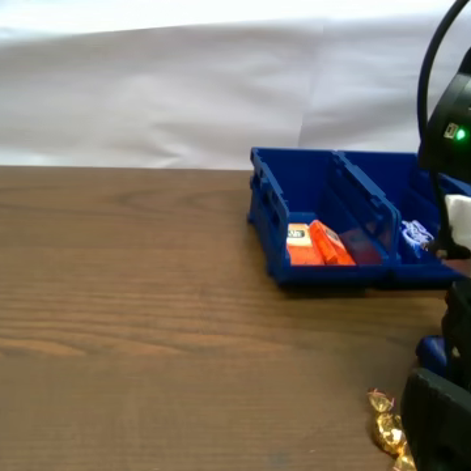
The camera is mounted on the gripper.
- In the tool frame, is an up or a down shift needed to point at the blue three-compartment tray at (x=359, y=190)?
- It's down in the gripper's frame.
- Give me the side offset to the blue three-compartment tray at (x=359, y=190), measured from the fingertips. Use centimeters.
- 14.7 cm to the right, roughly.
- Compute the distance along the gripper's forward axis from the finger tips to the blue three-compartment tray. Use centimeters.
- Still 33.3 cm.
